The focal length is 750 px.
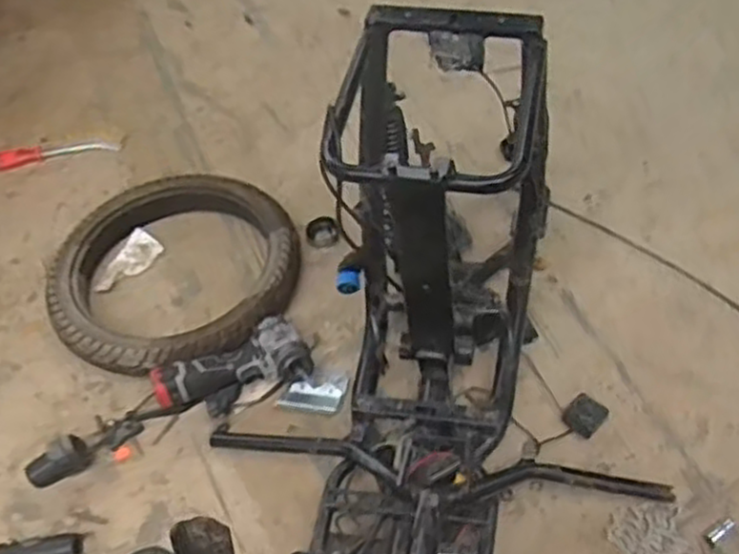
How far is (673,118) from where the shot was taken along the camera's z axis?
4.412ft

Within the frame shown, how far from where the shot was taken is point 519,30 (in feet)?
2.852

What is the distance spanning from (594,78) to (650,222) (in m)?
0.333

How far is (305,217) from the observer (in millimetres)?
1280

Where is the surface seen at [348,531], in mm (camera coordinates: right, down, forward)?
(-20, 310, 919)

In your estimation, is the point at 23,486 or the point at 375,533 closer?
the point at 375,533

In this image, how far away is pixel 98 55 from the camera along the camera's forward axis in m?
1.628

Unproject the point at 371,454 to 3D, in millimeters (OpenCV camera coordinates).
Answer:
(8, 221, 938)

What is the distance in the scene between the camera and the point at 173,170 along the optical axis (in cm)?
140.7

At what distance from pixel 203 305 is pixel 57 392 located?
23.1 centimetres

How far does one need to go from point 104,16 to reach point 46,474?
107.4 centimetres

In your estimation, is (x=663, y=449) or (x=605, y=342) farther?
(x=605, y=342)

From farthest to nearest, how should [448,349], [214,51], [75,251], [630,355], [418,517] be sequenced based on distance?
[214,51], [75,251], [630,355], [448,349], [418,517]

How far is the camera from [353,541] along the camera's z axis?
913 mm

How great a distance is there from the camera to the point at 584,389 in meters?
1.032

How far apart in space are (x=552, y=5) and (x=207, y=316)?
0.967 m

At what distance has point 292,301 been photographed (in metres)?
1.206

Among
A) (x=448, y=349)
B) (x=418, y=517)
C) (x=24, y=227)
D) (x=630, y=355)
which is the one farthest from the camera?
(x=24, y=227)

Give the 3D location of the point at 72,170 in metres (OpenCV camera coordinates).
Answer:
(-0.505, -0.185, 1.424)

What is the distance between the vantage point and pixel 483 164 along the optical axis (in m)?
1.404

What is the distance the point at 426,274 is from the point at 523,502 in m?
0.331

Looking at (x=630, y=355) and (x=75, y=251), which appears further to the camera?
(x=75, y=251)

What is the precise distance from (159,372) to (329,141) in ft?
1.444
